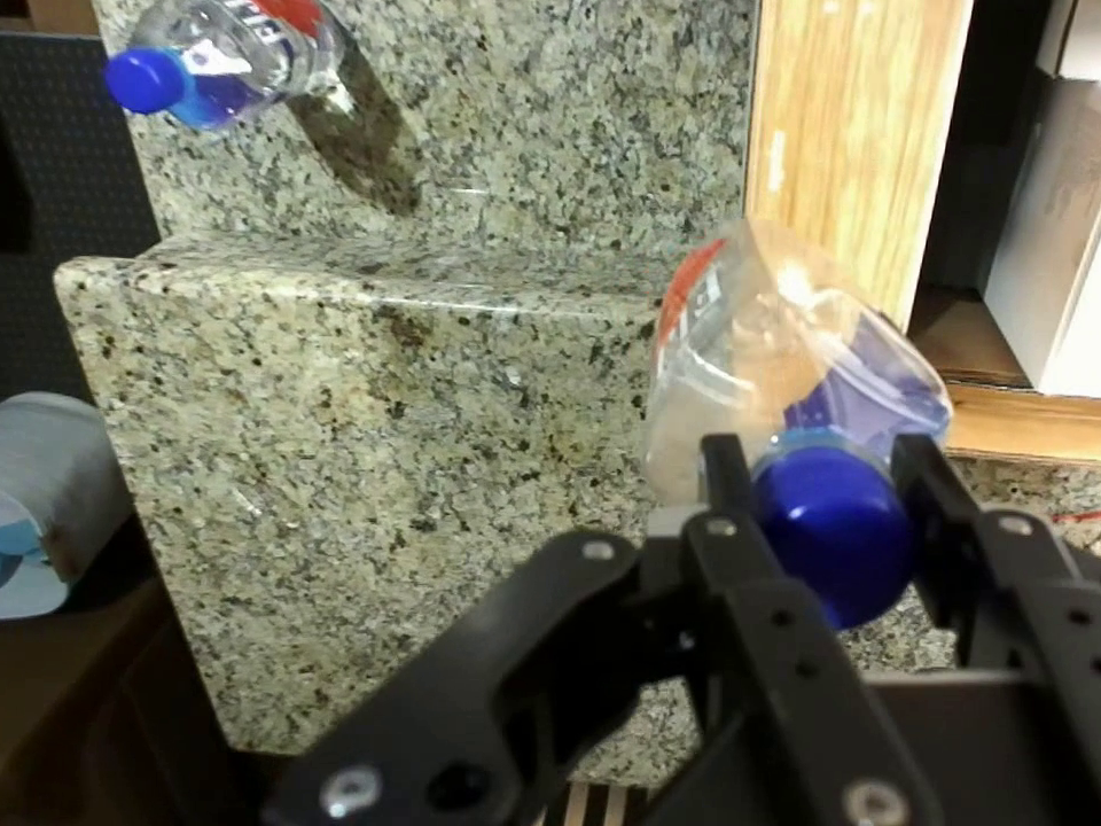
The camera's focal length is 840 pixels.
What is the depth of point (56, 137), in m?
1.501
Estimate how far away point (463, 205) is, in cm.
62.8
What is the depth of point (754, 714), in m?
0.086
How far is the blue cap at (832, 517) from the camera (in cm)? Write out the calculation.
Physical size ≈ 3.3 cm
Edge pixels: (797, 450), (882, 612)
Size in the image = sqrt((882 - 797)^2 + (612 - 450)^2) = 183 px
Distance = focal length * physical size / size in the image = 840 * 3.3 / 183 = 15.1 cm
